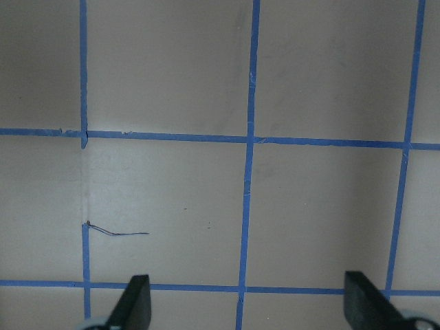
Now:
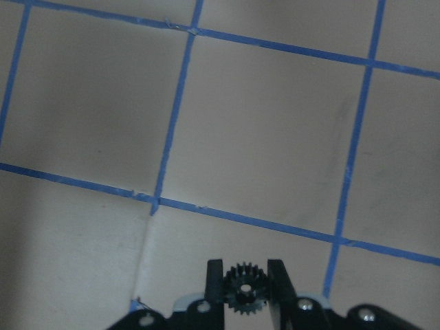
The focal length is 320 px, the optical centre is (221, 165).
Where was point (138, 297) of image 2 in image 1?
[87, 221]
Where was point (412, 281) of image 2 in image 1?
[318, 163]
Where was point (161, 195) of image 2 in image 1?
[88, 128]
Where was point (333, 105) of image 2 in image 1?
[229, 16]
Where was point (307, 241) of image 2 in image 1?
[225, 145]
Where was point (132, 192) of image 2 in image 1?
[60, 130]
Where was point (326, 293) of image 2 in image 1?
[247, 187]
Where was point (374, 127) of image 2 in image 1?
[268, 32]
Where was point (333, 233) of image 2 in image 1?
[246, 134]
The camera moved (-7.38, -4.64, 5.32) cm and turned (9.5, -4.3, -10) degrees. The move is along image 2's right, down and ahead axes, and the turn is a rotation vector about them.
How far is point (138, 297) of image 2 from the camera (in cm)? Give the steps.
Match in image 1: (87, 221)
Lens distortion: small
Corrected for the turn = (87, 221) rotated by (-9.5, 4.3, 10) degrees = (98, 252)
Disparity in y = 252 − 297 = -45 px
Pixels from centre = 252 − 165 = 87 px
Depth = (focal length × move down − pixels from centre × move ahead) / disparity = (320 × (-4.64) − 87 × 5.32) / (-45) = (-1484.8 − 462.84) / (-45) = -1947.64 / (-45) = 43.3 cm
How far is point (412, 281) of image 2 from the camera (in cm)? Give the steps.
Match in image 1: (318, 163)
Lens distortion: small
Corrected for the turn = (318, 163) rotated by (-9.5, 4.3, 10) degrees = (341, 237)
Disparity in x = 341 − 412 = -71 px
Pixels from centre = 341 − 221 = 120 px
Depth = (focal length × move right − pixels from centre × move ahead) / disparity = (320 × (-7.38) − 120 × 5.32) / (-71) = (-2361.6 − 638.4) / (-71) = -3000 / (-71) = 42.3 cm
